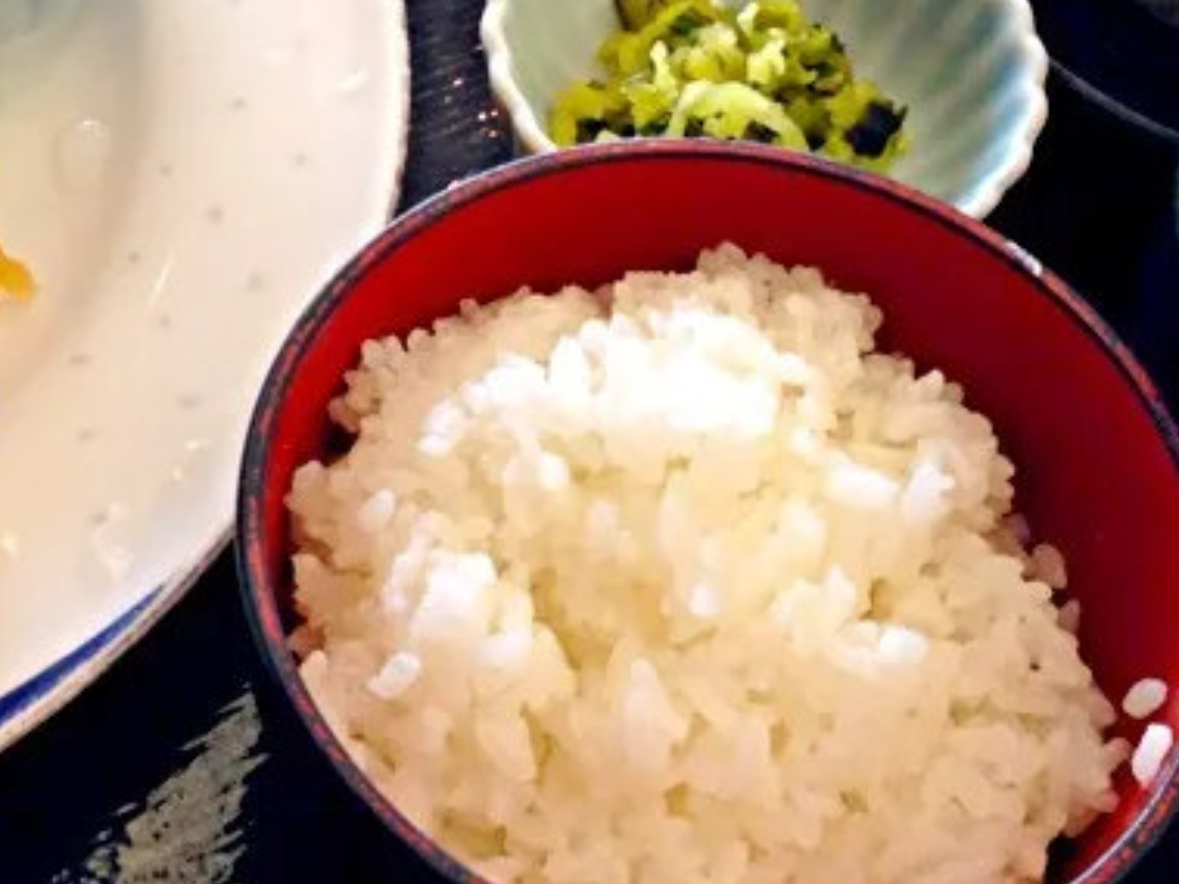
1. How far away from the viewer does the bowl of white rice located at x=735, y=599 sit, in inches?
13
